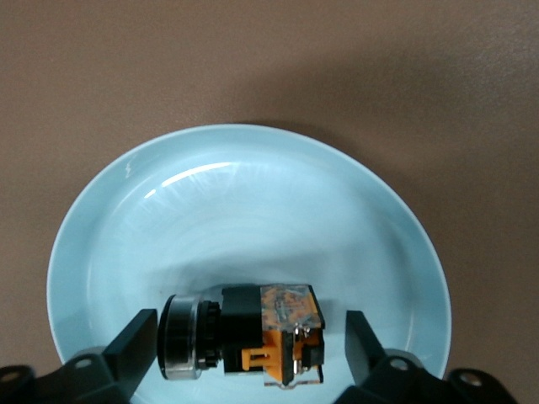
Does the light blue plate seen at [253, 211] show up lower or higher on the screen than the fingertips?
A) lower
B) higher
B
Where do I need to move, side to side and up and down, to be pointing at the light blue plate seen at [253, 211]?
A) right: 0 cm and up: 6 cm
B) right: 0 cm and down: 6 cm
A
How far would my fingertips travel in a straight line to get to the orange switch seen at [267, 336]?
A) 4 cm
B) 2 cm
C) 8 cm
A
